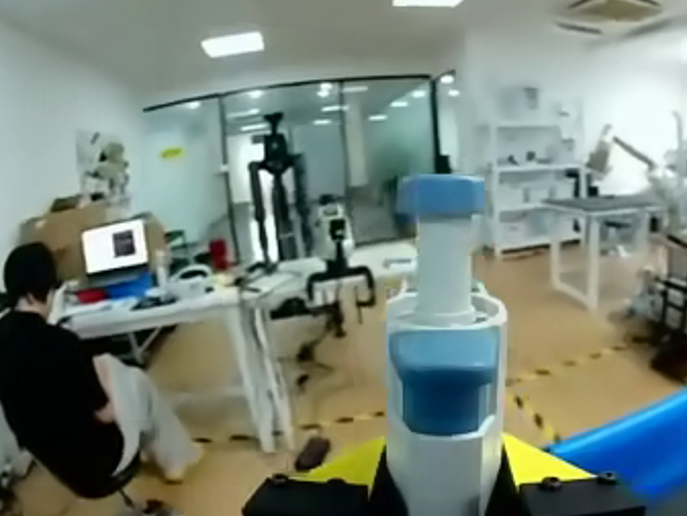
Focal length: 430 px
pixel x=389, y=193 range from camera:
578.0 cm
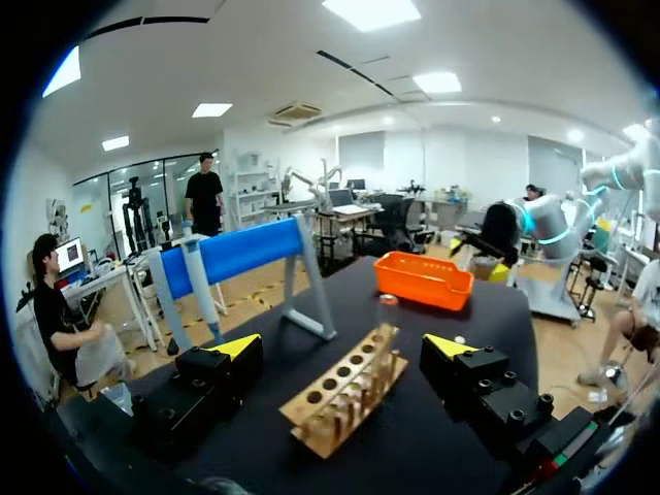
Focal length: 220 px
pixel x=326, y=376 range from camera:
27.2 cm
